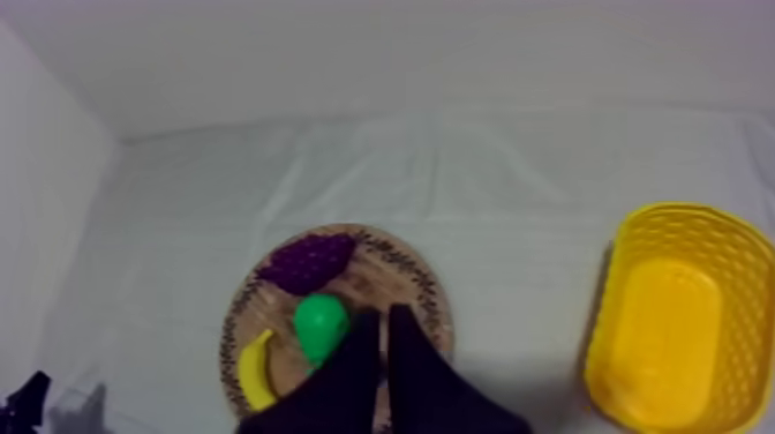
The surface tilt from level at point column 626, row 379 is 1°.
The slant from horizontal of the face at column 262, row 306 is 5°.
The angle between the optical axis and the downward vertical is 34°.
